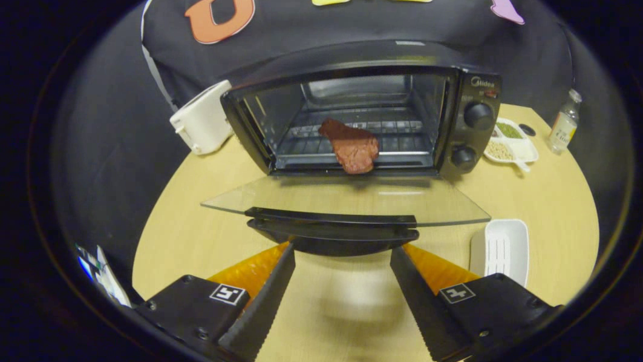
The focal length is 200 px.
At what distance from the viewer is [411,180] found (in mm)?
282

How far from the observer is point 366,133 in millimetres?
271

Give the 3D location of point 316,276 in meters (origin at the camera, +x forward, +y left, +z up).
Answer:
(0.220, 0.010, -0.139)

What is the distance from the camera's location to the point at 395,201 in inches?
10.46

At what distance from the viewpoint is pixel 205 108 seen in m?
0.41

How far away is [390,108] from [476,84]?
243mm

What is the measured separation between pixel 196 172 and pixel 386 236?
515 millimetres

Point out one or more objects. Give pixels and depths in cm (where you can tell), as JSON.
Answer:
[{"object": "door handle", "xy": [333, 238]}, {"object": "food", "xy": [351, 148], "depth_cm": 25.8}, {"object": "white toaster", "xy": [202, 119], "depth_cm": 41.5}, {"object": "toaster oven", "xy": [368, 121], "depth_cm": 33.5}, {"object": "wire rack", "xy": [403, 141]}, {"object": "small bottle", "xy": [564, 125]}]

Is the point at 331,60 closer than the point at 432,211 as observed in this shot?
Yes

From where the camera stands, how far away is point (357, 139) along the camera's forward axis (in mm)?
266

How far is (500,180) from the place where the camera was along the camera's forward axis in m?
0.22

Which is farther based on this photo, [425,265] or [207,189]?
[207,189]

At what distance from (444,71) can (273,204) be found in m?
0.32

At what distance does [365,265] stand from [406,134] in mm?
239

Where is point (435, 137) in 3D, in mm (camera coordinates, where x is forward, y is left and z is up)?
(222, -151, 65)

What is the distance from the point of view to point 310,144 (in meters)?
0.33

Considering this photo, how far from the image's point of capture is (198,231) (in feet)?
1.01

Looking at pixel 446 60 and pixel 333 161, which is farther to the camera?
pixel 333 161
